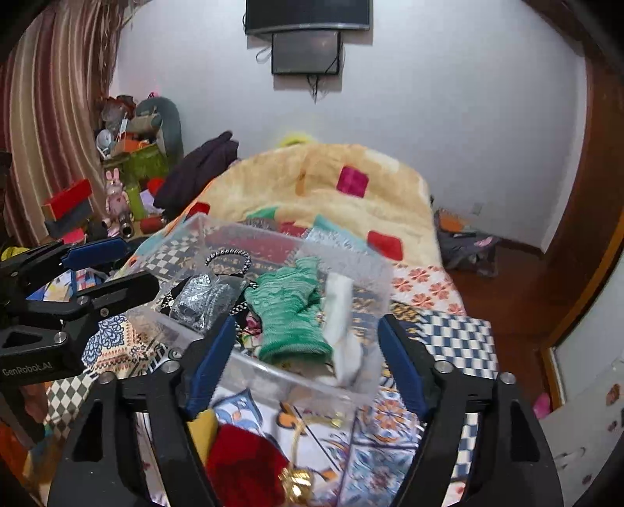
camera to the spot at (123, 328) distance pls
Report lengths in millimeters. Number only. 229
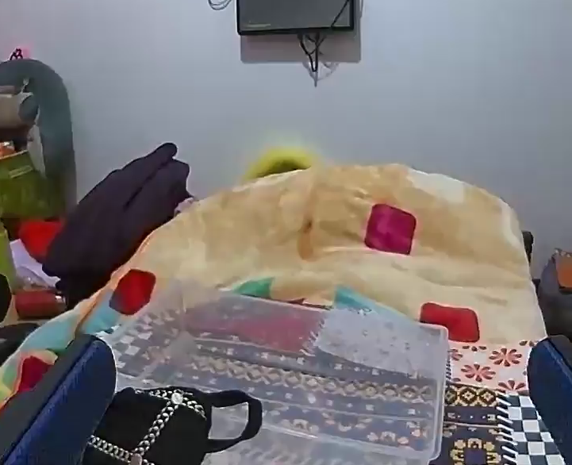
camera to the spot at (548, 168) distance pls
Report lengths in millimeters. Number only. 1537
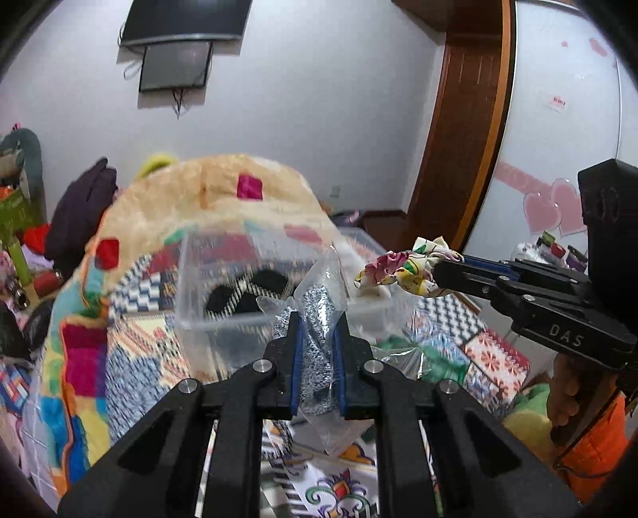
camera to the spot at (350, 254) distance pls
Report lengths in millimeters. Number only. 302
